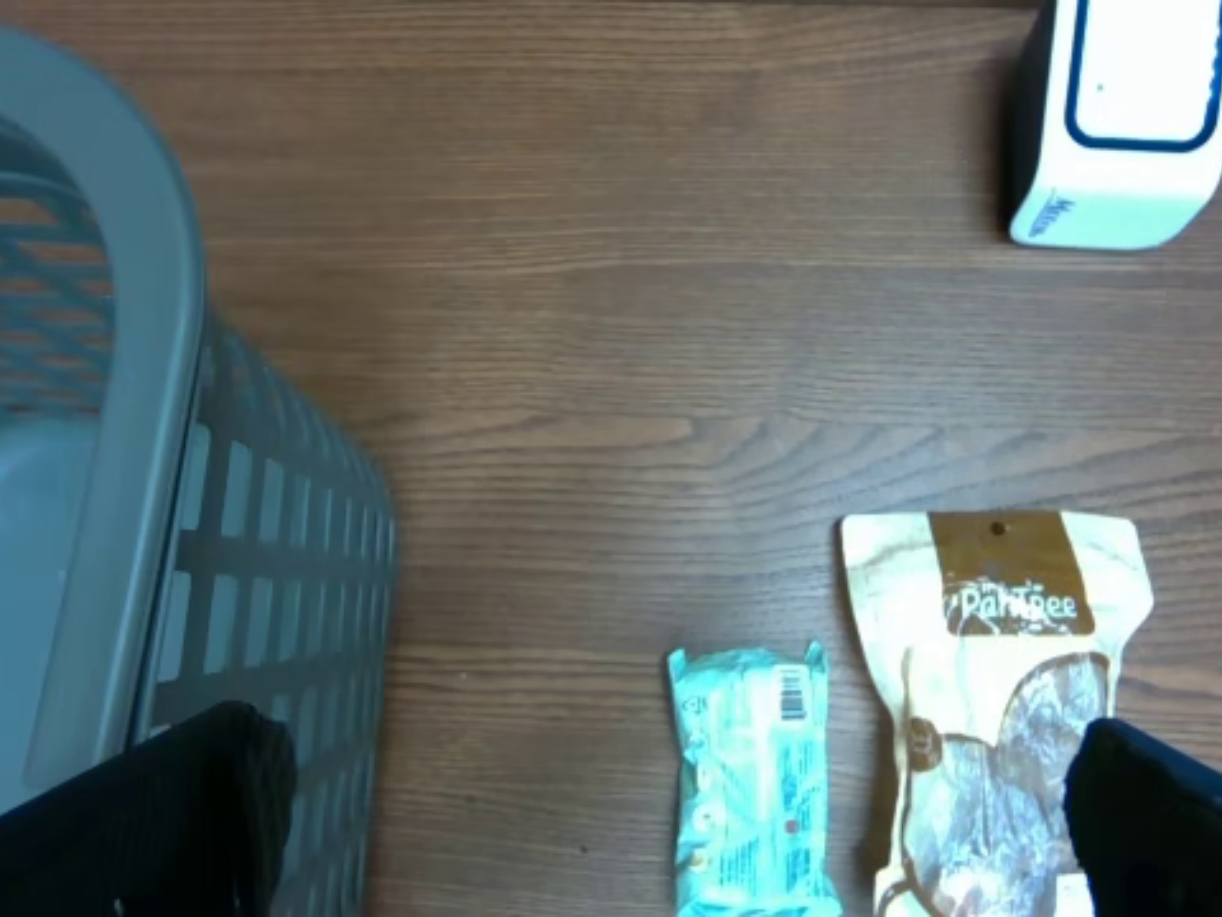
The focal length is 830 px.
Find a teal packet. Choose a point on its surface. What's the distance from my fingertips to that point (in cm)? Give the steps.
Where the fingertips would meet: pixel (665, 755), depth: about 9.5 cm
Teal packet: pixel (752, 696), depth: about 39.3 cm
Ahead = object depth - fingertip depth = 39.3 - 9.5 = 29.8 cm
Right of the fingertips: about 3.8 cm
Down from the fingertips: about 7.8 cm
Distance = sqrt(ahead^2 + right^2 + down^2) = sqrt(29.8^2 + 3.8^2 + 7.8^2) = 31.0 cm
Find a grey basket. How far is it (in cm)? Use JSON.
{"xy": [123, 510], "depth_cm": 15.2}
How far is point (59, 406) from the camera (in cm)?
40.1
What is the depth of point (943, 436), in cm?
43.6
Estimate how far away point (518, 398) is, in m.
0.443
